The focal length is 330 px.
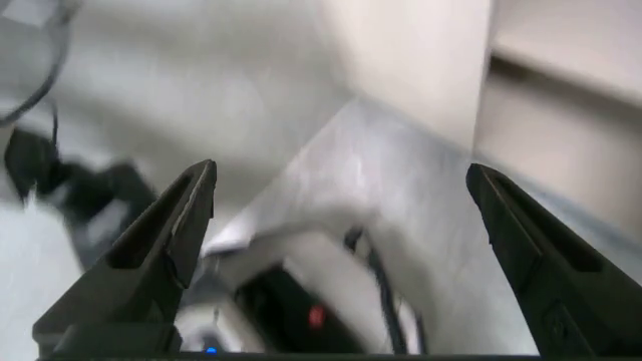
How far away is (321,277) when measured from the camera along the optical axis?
67.8cm

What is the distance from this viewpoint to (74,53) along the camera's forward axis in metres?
0.488

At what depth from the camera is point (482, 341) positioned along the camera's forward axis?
643mm

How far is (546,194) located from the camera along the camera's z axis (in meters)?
0.502

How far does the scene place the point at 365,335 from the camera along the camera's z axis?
61.5 centimetres

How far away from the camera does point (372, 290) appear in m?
0.648

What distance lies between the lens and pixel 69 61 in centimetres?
49.2

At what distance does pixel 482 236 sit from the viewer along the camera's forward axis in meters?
0.718

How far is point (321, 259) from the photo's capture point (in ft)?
2.290
